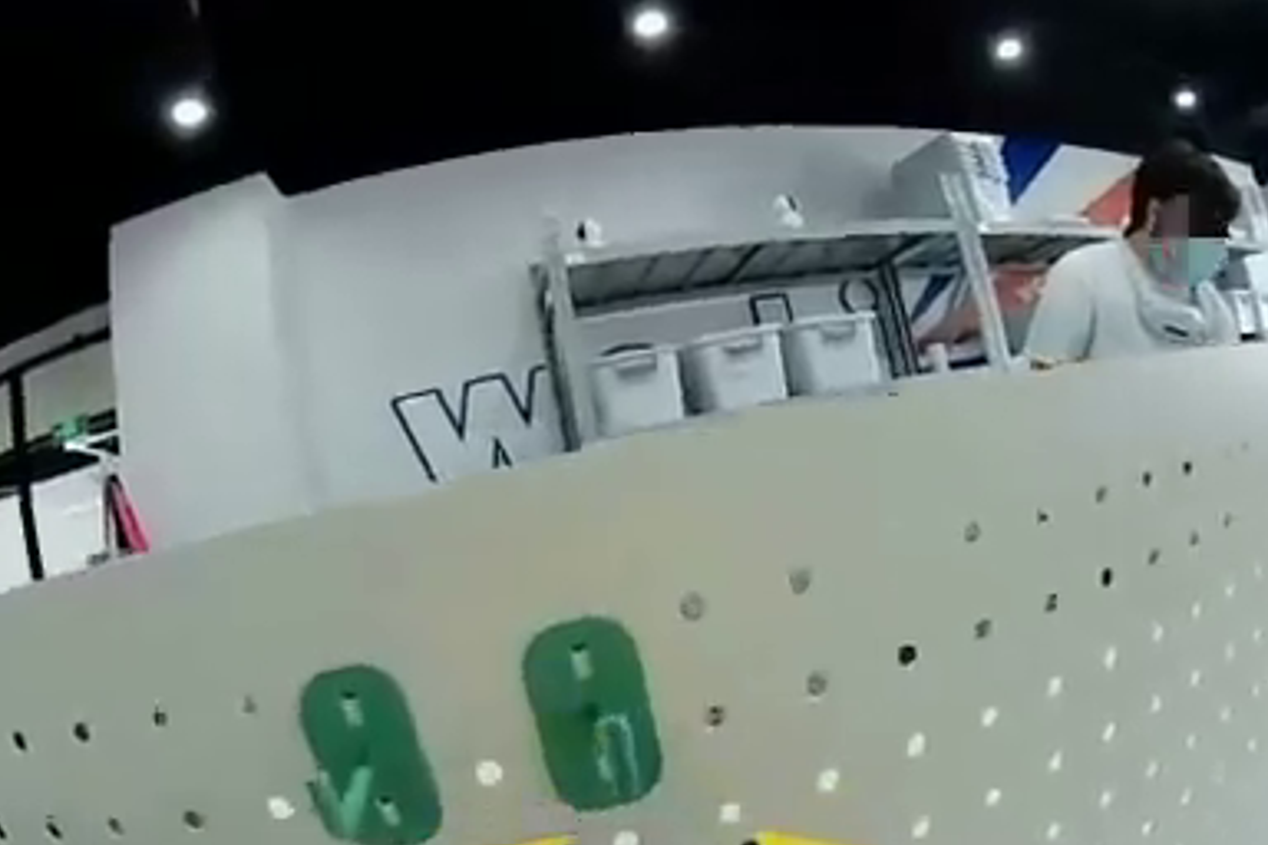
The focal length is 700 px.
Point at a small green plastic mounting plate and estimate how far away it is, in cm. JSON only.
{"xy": [586, 684], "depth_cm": 14.8}
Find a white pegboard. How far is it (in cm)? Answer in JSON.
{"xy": [1025, 635], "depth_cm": 17.1}
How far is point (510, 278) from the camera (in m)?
2.512
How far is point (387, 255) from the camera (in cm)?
242.1
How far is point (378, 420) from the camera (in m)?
2.411
